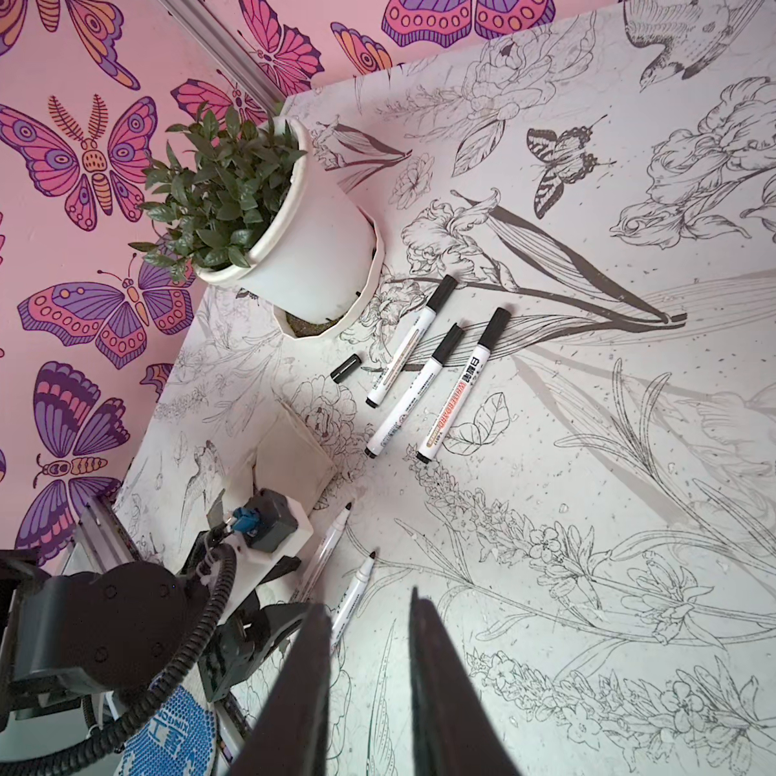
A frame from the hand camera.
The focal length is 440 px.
<question>Compute the distance along the gripper's forward axis from the finger tips to the plant pot at 310,257. In cm, please. Leave out the unit.</question>
<answer>36.4</answer>
<question>How far from the tips of my gripper is the black cap at 449,284? In cm, please. Leave out the unit.</question>
<answer>35.1</answer>
<question>Is the pen cap at 449,343 less than 50 cm away from the gripper tips or not?</question>
<answer>yes</answer>
<question>How far across, left or right, is the plant pot at 310,257 from the jaws? In cm, please. Leave out the unit. Positive means left.</question>
<answer>4.8</answer>
